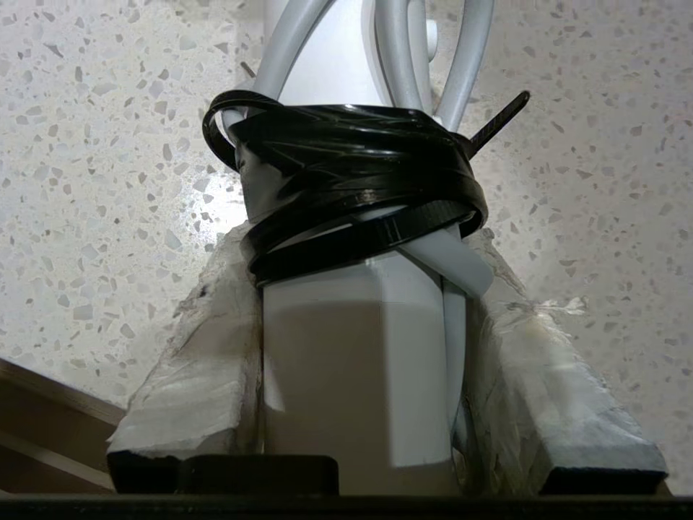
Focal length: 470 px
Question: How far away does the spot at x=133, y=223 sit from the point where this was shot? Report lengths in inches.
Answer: Depth: 5.7 in.

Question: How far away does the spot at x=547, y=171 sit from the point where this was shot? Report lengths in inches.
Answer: Depth: 6.3 in.

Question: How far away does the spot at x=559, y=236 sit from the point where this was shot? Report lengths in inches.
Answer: Depth: 6.3 in.

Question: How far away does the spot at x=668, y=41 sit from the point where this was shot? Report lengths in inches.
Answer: Depth: 6.4 in.

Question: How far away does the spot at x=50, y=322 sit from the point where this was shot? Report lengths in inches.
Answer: Depth: 5.5 in.

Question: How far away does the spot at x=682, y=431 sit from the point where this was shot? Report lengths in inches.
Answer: Depth: 6.5 in.

